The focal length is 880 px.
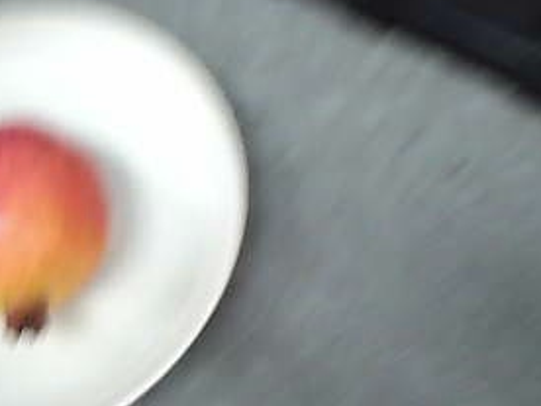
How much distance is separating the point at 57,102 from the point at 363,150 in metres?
0.143

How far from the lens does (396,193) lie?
386mm

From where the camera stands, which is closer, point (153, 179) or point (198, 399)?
point (198, 399)

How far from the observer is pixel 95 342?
36.8cm

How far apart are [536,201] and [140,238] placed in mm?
171

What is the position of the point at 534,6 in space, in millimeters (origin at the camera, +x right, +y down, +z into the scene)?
(120, -89, 408)

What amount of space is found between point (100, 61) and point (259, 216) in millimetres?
102

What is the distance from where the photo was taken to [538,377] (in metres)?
0.347

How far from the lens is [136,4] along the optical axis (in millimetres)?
440

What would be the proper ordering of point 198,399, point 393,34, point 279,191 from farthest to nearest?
1. point 393,34
2. point 279,191
3. point 198,399

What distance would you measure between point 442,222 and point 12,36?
0.693 feet

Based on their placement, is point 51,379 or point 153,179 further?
point 153,179

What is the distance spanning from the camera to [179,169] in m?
0.392

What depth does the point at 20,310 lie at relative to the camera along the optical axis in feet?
1.123

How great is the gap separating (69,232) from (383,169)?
5.49 inches

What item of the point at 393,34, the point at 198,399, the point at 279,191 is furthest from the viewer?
the point at 393,34

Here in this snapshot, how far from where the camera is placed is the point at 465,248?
37.3cm

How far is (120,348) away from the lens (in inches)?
14.32

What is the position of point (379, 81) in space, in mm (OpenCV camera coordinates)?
(50, -56, 410)

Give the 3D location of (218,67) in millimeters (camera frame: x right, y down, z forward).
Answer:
(-24, -64, 422)

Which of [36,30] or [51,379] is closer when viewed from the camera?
[51,379]

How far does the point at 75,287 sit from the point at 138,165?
0.070 m

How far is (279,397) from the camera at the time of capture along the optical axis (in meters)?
0.355
